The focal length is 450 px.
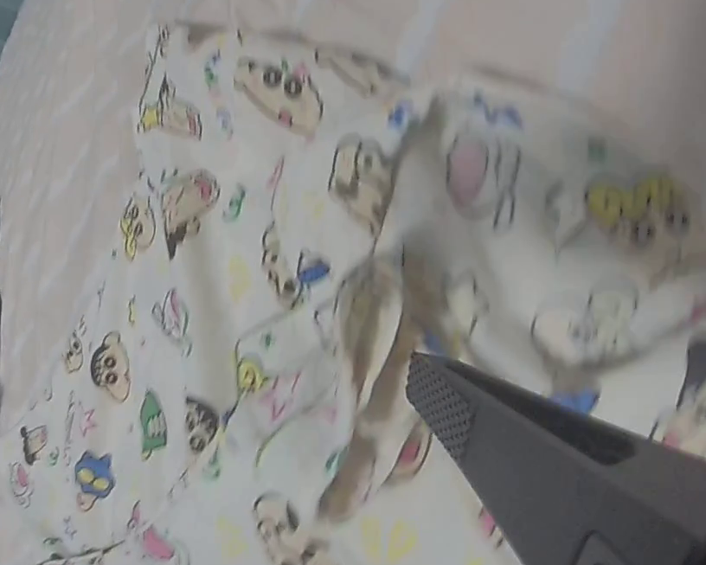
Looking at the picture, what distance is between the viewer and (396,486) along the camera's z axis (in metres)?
0.195

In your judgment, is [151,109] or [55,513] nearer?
[151,109]

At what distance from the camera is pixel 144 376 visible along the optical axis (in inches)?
11.75

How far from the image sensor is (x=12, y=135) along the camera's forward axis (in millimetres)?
623

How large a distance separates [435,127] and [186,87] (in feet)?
0.484

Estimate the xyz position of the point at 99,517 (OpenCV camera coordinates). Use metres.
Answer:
(-0.190, 0.211, 0.332)

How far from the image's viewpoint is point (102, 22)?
403mm

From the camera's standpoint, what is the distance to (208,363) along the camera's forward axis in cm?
25.5

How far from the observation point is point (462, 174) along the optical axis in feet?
0.651

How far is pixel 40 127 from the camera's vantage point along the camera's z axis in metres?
0.515

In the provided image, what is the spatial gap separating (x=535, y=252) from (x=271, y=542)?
0.175 m

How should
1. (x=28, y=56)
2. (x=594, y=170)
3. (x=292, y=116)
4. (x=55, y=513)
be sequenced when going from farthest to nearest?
(x=28, y=56) > (x=55, y=513) > (x=292, y=116) > (x=594, y=170)

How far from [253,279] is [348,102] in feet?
0.368

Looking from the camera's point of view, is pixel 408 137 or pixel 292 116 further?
pixel 292 116

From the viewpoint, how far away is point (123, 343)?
12.44 inches

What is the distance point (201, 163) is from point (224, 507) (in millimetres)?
199

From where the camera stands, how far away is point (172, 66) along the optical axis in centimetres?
24.8

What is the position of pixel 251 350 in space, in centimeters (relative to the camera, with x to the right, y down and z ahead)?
(-5.1, 3.7, 23.7)

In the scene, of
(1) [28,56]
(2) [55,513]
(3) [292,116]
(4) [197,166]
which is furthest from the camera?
(1) [28,56]

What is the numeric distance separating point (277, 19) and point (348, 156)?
122 millimetres

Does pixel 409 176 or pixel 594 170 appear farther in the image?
pixel 409 176

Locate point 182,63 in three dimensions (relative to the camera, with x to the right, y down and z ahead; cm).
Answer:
(-9.7, -12.9, 23.2)

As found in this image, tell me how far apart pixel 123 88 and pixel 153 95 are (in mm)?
114
